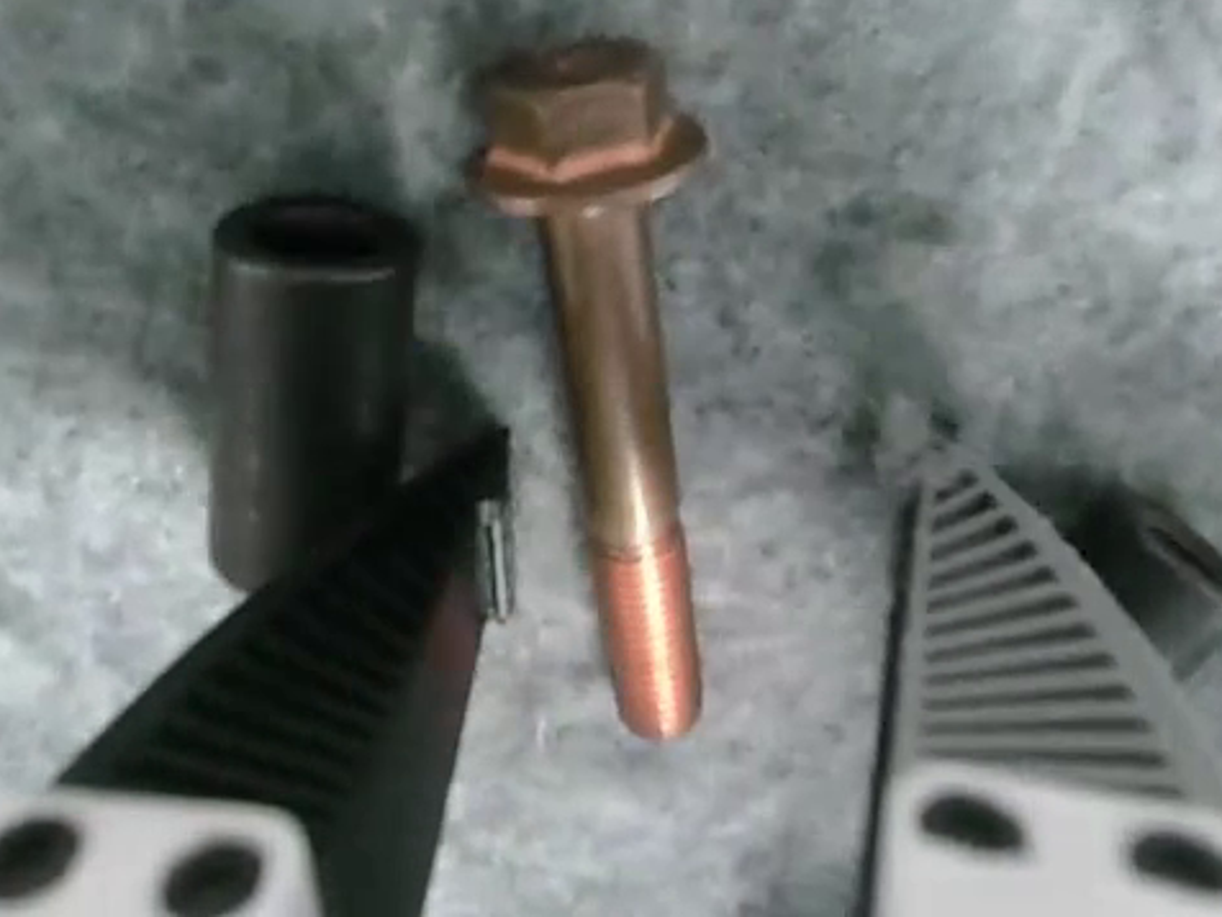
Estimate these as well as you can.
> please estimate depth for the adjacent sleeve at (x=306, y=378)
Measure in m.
0.099 meters
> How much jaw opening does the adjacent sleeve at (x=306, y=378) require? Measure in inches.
0.7 inches
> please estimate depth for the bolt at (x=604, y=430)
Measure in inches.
4.3 inches
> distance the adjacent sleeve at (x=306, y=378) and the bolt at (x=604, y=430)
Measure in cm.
2.9 centimeters
